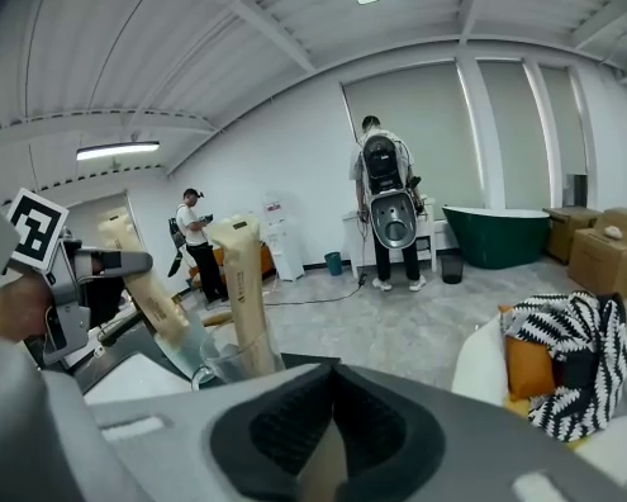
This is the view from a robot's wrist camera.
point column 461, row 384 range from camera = 46cm
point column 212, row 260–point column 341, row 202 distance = 217cm
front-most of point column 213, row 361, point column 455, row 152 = point column 213, row 361
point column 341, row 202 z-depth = 270cm
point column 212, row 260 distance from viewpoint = 288cm
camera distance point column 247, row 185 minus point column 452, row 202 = 105cm
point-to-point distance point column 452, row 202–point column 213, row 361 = 295cm
